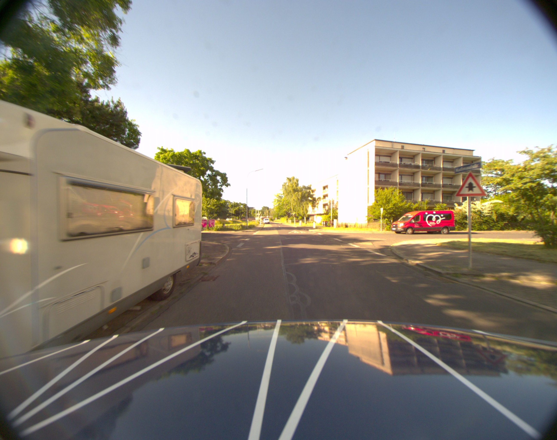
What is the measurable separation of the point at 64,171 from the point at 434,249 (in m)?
13.2

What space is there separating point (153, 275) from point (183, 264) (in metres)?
1.08

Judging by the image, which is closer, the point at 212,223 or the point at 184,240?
the point at 184,240

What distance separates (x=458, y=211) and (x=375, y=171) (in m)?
11.5

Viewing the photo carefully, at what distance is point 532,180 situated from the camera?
308 inches

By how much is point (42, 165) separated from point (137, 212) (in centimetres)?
131

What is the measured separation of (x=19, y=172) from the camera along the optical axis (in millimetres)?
1570

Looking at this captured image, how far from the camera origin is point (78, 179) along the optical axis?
203 centimetres

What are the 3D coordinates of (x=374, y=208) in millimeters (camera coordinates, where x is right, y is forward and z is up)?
(11862, 24556, 1718)

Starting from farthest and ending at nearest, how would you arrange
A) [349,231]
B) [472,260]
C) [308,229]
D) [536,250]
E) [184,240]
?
[308,229] > [349,231] > [536,250] > [472,260] > [184,240]

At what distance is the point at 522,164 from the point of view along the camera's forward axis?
8452 mm

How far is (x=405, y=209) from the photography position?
2304 centimetres

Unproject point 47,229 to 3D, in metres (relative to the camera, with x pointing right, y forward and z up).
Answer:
(-2.08, 1.76, -0.07)

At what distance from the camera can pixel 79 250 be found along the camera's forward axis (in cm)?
206

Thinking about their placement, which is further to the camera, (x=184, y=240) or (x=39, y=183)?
(x=184, y=240)

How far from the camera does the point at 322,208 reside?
59.9 metres

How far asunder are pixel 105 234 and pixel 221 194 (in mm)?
29093

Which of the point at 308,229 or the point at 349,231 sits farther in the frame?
the point at 308,229

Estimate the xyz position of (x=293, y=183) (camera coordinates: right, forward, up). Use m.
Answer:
(3.63, 49.45, 9.85)

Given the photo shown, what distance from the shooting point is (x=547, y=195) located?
8.72 meters

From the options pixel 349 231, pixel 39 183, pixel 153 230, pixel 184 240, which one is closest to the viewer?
pixel 39 183

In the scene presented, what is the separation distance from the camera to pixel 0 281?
1.48 meters

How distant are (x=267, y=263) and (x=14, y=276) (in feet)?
20.7
